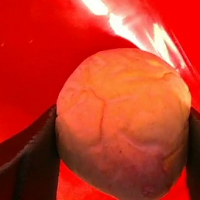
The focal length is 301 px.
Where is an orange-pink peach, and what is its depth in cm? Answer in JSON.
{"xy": [122, 122], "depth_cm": 11.3}
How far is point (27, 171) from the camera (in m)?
0.09
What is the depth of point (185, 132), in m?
0.12
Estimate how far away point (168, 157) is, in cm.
11.7
